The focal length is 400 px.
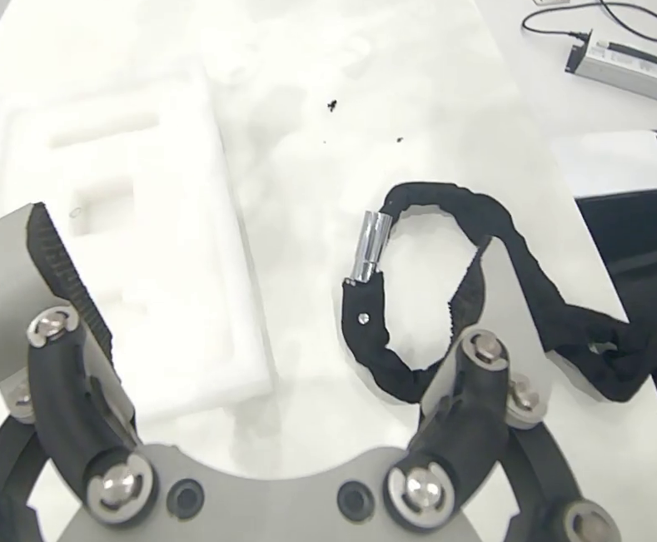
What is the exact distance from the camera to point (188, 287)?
273mm

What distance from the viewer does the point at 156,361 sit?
0.251 m

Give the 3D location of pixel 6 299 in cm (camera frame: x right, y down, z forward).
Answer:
(-7.4, 0.7, 8.3)

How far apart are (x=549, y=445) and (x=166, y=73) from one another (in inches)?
15.51

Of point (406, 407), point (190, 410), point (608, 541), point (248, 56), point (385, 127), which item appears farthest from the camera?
point (248, 56)

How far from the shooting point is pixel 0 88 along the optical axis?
0.370m

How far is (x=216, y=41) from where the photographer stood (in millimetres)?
409

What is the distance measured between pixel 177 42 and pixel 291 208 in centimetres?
26.0

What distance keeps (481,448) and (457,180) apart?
0.305m

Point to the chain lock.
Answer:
(512, 256)

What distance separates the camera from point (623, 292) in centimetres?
65.3

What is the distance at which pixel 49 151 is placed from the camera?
0.315 m

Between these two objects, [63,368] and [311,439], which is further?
[311,439]

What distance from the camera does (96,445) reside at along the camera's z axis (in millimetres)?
67

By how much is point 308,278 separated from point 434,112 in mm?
207

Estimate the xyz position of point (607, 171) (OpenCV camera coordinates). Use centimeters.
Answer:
(43.1, -15.3, 64.2)

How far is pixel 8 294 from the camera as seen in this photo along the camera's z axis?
0.083 metres

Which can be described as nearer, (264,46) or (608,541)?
(608,541)
